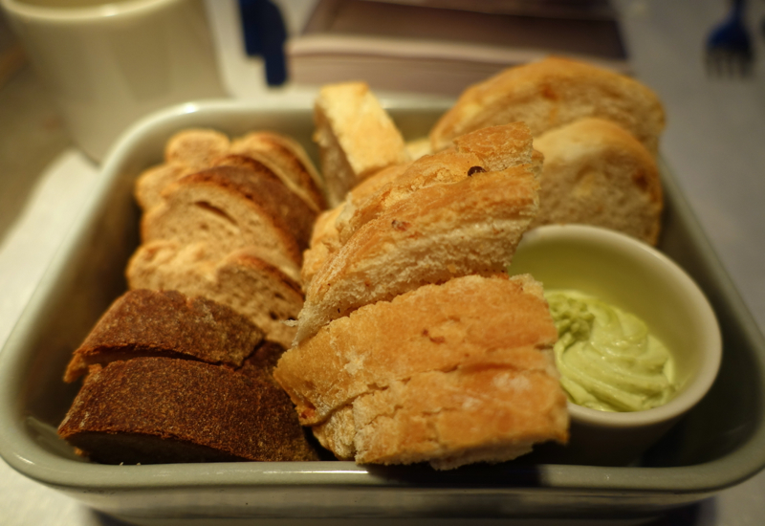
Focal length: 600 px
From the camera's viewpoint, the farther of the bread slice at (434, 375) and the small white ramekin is the small white ramekin.
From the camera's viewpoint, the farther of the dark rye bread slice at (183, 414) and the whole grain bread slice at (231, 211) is the whole grain bread slice.
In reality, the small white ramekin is 7.6 centimetres wide.
